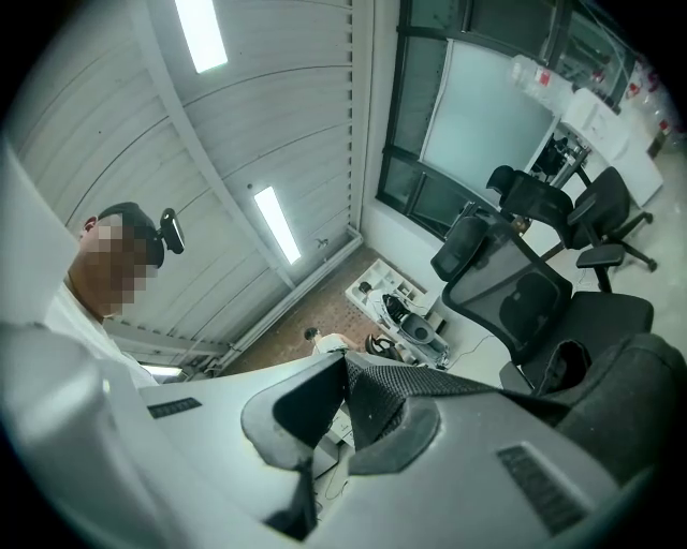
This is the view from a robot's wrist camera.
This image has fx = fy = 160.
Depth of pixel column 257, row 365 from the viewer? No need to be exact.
about 267 cm
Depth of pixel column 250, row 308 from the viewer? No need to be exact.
about 275 cm
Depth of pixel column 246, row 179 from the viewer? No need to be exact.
about 137 cm
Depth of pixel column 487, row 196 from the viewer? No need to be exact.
about 156 cm
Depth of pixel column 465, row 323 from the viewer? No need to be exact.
about 221 cm
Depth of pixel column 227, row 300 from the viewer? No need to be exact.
about 218 cm
